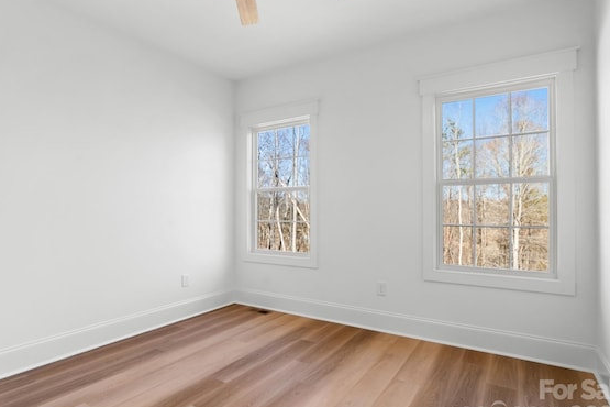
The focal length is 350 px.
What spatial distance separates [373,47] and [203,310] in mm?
3299

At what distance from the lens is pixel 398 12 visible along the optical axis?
2.91 meters

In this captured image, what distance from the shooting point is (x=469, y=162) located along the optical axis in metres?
3.07

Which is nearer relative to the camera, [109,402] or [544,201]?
[109,402]

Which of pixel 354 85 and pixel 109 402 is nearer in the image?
pixel 109 402

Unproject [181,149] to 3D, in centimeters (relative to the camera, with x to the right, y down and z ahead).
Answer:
(-132, -58, 373)

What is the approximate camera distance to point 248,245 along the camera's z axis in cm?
429

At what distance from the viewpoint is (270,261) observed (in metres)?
4.06

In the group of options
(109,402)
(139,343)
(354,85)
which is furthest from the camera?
(354,85)

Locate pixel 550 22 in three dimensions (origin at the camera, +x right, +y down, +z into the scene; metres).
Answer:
(1.86, -1.37, 2.70)

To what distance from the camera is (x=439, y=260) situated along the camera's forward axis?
3.14 m

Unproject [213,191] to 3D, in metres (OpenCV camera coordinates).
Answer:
(-1.08, -0.13, 4.10)

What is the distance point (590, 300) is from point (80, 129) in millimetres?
4130

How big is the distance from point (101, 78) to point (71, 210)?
3.83 feet

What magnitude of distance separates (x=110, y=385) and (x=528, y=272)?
3174 millimetres

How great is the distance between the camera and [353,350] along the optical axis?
112 inches

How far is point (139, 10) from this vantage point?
2.86 meters

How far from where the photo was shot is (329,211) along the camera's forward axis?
3.68 meters

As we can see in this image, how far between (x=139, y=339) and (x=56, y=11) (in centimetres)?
278

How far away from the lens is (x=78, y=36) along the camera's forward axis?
2.86 meters

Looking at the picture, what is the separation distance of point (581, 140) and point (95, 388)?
377 cm

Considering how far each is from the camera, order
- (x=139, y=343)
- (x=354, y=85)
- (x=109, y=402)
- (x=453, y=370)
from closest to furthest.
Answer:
(x=109, y=402) < (x=453, y=370) < (x=139, y=343) < (x=354, y=85)

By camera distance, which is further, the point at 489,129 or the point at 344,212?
the point at 344,212
